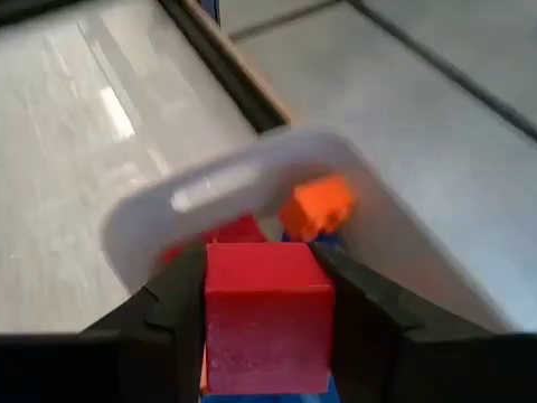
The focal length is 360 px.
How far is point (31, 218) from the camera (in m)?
0.28
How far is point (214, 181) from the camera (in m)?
0.22
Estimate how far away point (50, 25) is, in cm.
43.2
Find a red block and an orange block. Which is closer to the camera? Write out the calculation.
Red block: pixel (266, 314), depth ≈ 7.9 cm
Orange block: pixel (319, 207), depth ≈ 20.0 cm
Compare the depths: 7.9 < 20.0
Answer: red block
